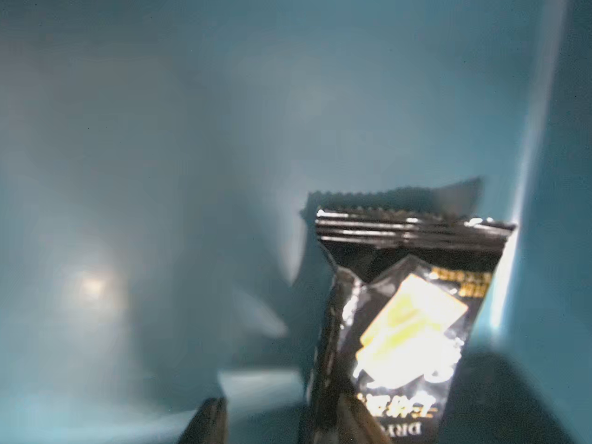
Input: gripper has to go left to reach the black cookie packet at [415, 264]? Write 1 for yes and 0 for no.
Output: 0
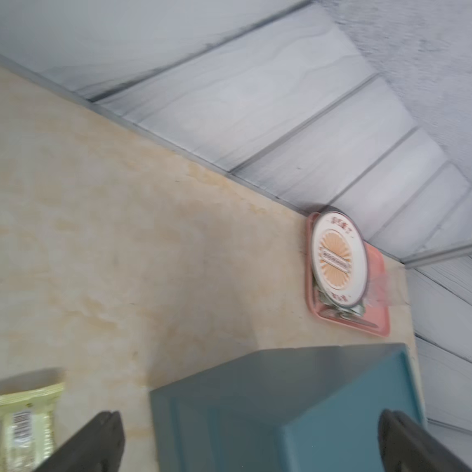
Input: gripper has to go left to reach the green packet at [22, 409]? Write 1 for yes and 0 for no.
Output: 1
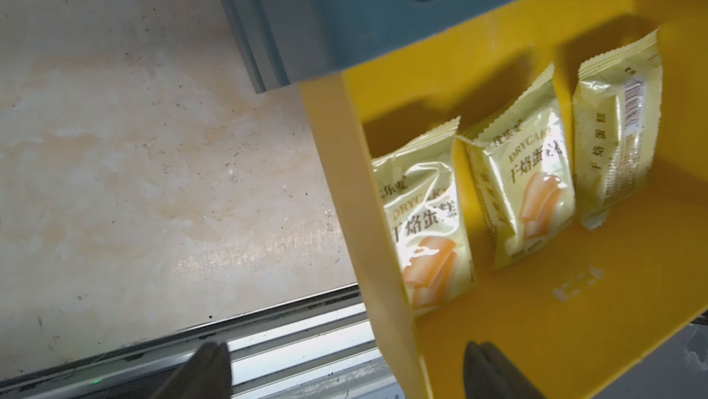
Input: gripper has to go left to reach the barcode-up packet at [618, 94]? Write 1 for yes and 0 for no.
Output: 0
